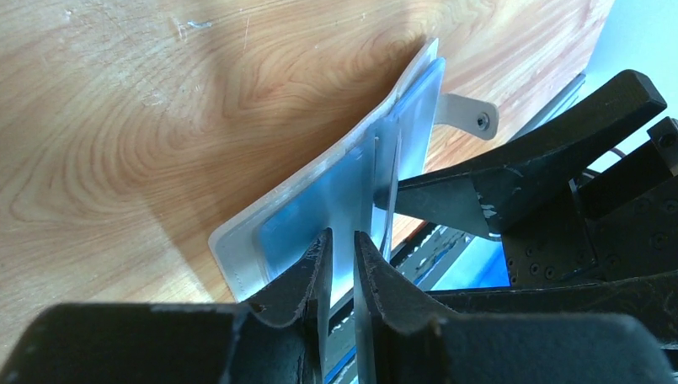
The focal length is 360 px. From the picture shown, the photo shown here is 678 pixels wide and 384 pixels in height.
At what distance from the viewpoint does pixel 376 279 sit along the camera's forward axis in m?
0.093

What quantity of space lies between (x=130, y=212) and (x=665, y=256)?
0.586ft

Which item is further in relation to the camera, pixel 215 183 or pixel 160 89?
pixel 215 183

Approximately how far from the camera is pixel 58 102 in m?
0.088

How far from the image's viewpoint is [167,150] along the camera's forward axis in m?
0.114

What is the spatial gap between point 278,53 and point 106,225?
79mm

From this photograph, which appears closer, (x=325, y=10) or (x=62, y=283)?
(x=62, y=283)

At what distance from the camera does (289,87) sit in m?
0.139

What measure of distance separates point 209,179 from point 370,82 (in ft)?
0.297

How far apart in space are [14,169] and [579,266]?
193 millimetres

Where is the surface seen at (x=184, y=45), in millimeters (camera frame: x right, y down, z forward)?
(-44, -42, 104)

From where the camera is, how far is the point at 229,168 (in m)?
0.136

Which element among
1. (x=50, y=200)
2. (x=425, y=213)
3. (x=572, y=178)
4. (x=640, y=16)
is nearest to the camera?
(x=50, y=200)

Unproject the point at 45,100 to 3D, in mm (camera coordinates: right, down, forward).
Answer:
(-69, -22, 86)

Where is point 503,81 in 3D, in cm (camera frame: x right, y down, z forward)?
(14.6, -9.9, 32.1)

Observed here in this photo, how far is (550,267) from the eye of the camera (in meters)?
0.165

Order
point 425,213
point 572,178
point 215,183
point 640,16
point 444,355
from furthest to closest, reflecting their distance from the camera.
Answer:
point 640,16 > point 425,213 > point 572,178 > point 215,183 > point 444,355

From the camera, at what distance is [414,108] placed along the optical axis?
19.1 centimetres

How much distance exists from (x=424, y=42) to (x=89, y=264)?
0.182 metres

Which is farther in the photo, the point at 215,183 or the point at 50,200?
the point at 215,183

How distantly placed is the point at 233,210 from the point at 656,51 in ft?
2.375

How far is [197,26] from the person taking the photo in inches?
4.11

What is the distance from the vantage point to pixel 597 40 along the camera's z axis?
56.4cm
